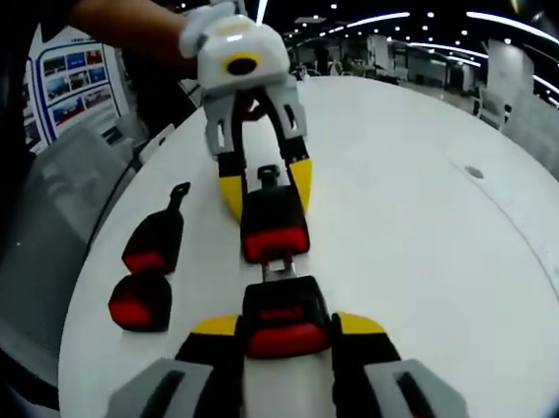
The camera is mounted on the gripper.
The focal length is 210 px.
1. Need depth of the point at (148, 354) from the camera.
11 cm.
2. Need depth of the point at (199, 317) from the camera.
13 cm.
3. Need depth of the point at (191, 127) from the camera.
57 cm.
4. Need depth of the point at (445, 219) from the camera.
17 cm.
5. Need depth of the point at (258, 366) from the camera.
10 cm.
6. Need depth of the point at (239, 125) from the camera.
19 cm.
